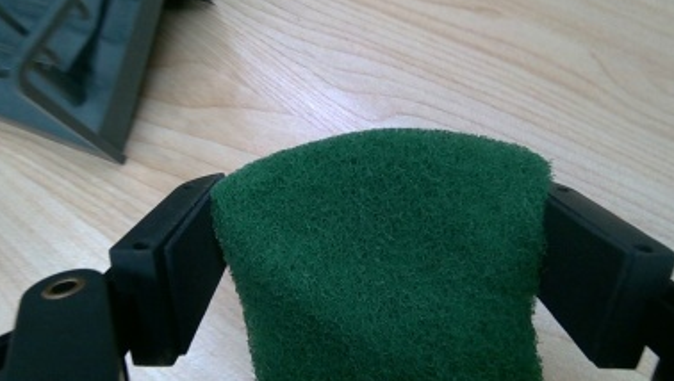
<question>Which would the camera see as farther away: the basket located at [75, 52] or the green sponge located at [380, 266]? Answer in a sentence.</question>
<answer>Between the green sponge located at [380, 266] and the basket located at [75, 52], the one that lies farther from the camera is the basket.</answer>
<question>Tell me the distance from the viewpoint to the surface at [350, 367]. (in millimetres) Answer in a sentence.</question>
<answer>The camera is separated from the surface at [350, 367] by 74 mm.</answer>
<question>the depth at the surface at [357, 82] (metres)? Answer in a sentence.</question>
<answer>Measured from the camera, the surface at [357, 82] is 0.174 m away.</answer>
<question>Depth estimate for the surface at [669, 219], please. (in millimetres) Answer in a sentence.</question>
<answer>The surface at [669, 219] lies at roughly 149 mm from the camera.</answer>
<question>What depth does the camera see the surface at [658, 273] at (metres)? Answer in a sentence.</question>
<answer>The distance from the camera to the surface at [658, 273] is 0.064 m.</answer>
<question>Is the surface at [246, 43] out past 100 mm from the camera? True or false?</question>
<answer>true</answer>
